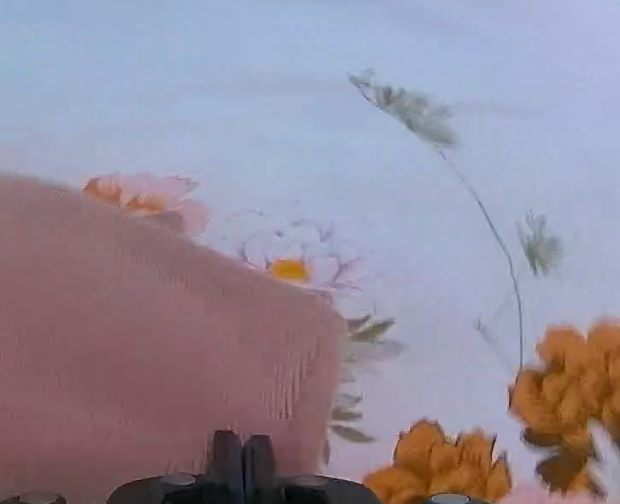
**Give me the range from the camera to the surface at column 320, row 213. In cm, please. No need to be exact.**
Approximately 19 cm.

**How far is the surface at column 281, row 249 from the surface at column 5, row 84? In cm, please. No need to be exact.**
Approximately 15 cm.

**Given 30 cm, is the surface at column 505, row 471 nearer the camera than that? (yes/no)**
Yes.

